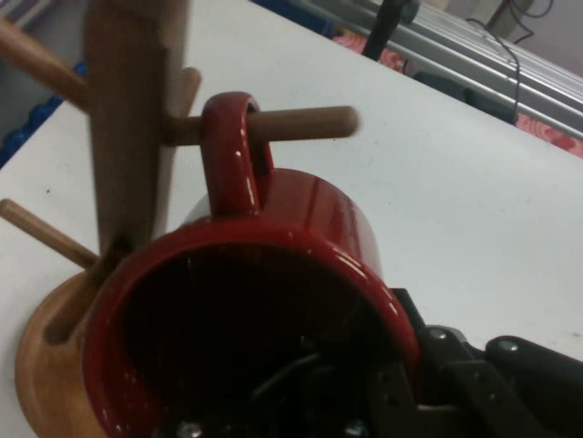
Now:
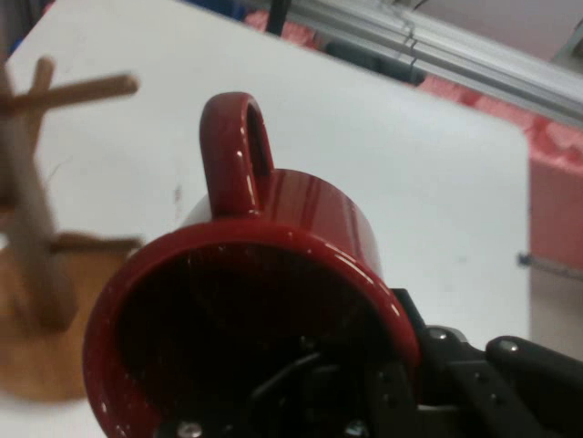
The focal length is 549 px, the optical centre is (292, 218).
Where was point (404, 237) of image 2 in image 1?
[518, 300]
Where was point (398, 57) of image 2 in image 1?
[501, 93]
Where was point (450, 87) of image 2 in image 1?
[549, 129]
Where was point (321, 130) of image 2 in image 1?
[425, 167]
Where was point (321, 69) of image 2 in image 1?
[426, 100]
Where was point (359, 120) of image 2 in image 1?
[467, 160]
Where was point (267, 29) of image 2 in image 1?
[363, 53]
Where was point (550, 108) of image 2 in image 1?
out of view
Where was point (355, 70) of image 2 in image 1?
[464, 104]
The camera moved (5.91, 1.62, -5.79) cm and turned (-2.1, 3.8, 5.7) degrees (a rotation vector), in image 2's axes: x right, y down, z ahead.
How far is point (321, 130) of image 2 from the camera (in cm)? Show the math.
Match in image 1: (425, 167)
Lens distortion: small
Corrected for the turn = (425, 167) rotated by (2.1, -3.8, -5.7) degrees = (381, 136)
Parallax in x = 381 - 321 = 60 px
Pixels from centre = 381 - 292 = 89 px
Depth = (focal length · move right - pixels from centre · move ahead) / parallax = (549 · 5.91 - 89 · (-5.79)) / 60 = (3244.59 - (-515.31)) / 60 = 3759.9 / 60 = 62.7 cm
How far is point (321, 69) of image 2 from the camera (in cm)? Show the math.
Match in image 1: (426, 100)
Lens distortion: small
Corrected for the turn = (426, 100) rotated by (2.1, -3.8, -5.7) degrees = (376, 70)
Parallax in x = 376 - 321 = 55 px
Pixels from centre = 376 - 292 = 84 px
Depth = (focal length · move right - pixels from centre · move ahead) / parallax = (549 · 5.91 - 84 · (-5.79)) / 55 = (3244.59 - (-486.36)) / 55 = 3730.95 / 55 = 67.8 cm
